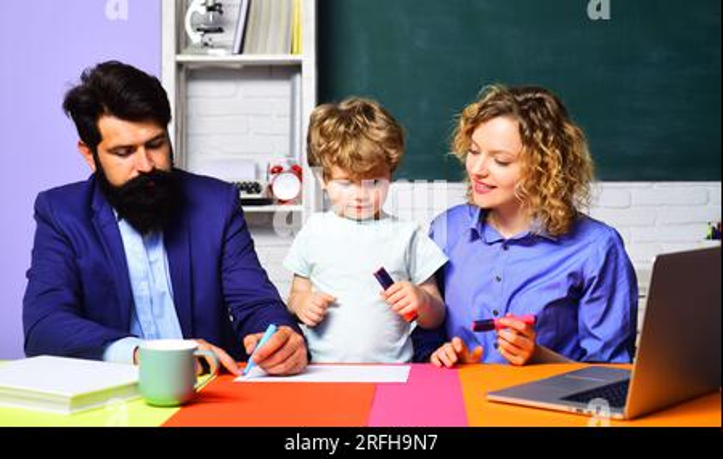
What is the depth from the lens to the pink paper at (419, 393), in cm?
133.7
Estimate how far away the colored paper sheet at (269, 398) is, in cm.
131.7
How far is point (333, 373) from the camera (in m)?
1.544
